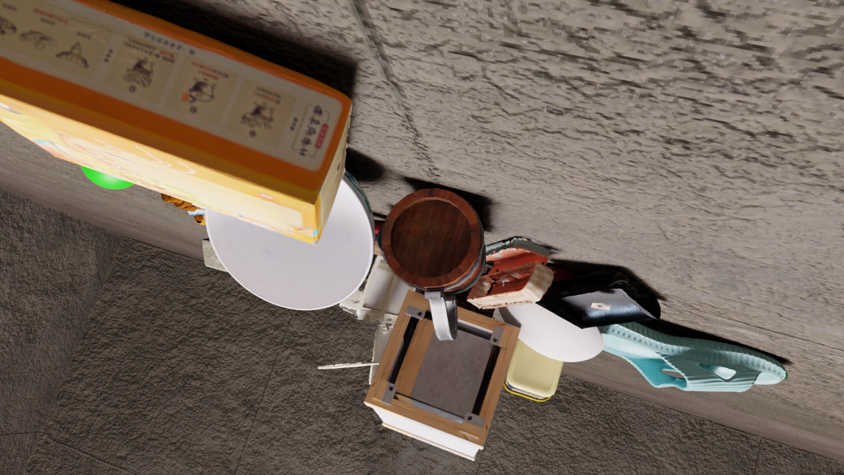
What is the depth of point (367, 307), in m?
0.770
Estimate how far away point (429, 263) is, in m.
0.480
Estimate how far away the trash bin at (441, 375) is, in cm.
81.0
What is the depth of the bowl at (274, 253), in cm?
51.9
